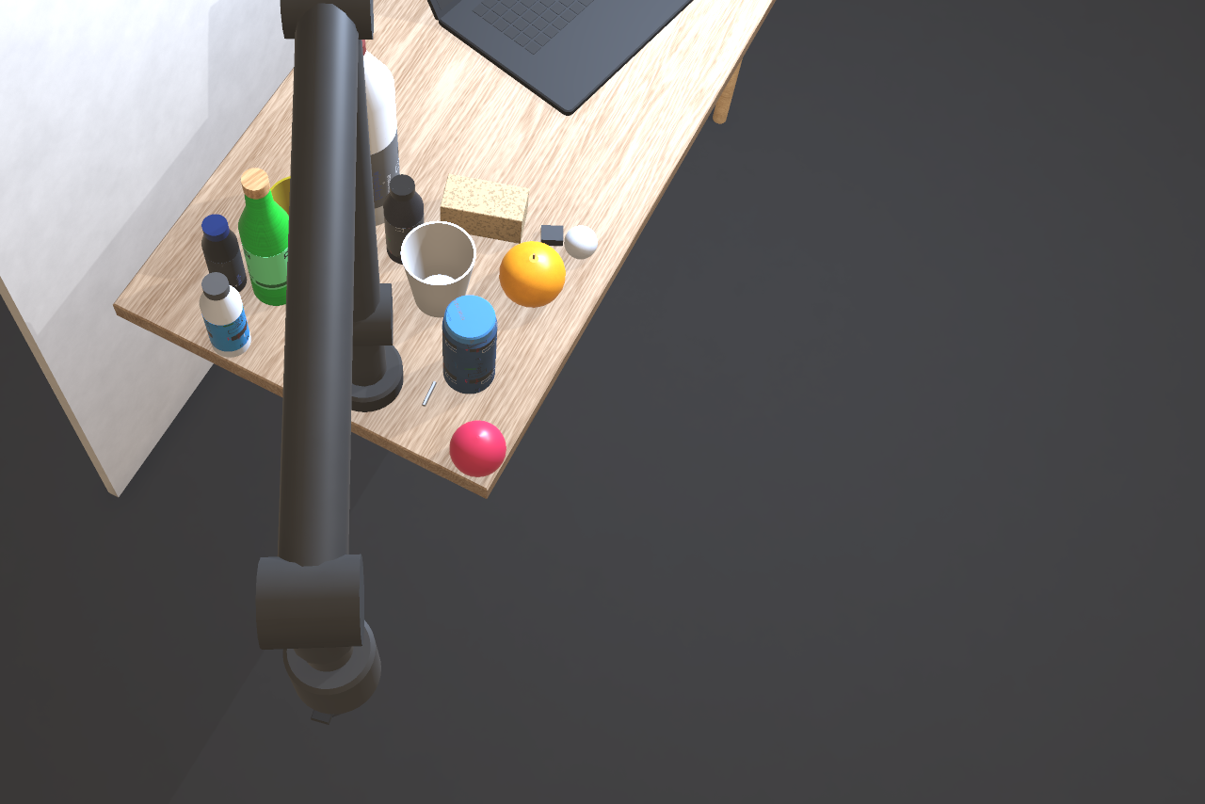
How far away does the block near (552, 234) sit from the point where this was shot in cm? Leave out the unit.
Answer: 191
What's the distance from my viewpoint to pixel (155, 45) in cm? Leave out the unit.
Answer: 200
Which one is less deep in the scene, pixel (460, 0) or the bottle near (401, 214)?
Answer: bottle near (401, 214)
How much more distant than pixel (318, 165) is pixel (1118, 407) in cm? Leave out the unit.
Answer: 160
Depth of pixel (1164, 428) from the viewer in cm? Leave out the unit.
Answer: 281
